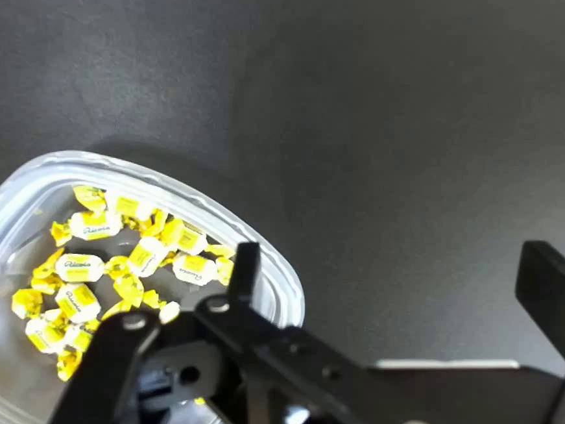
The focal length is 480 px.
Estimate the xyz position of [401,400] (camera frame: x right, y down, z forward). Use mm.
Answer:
(19, 30, 74)

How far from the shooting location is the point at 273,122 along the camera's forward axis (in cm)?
28.7

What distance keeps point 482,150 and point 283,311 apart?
0.527 ft

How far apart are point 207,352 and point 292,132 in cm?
19.5

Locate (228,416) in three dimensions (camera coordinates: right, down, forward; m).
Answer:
(-0.013, 0.047, 0.110)

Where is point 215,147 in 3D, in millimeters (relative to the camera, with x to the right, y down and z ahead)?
(-40, -39, 289)

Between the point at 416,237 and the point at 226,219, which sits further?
the point at 416,237

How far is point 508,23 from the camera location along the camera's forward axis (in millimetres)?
278

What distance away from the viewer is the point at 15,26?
0.268m

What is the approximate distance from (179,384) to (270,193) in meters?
0.191

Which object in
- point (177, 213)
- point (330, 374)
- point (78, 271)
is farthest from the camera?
point (78, 271)

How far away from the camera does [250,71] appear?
0.279 meters

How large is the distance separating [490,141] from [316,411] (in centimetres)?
26.2

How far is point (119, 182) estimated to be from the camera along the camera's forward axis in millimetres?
248

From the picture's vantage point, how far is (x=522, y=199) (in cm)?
30.5

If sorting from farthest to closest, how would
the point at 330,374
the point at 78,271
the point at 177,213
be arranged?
the point at 78,271
the point at 177,213
the point at 330,374

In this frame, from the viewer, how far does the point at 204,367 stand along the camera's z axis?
116 mm

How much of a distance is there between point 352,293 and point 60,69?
22.2 centimetres

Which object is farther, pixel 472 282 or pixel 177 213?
pixel 472 282

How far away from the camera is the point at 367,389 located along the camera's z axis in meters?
0.078

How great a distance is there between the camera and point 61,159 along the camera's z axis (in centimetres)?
24.6

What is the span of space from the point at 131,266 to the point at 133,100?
0.324ft
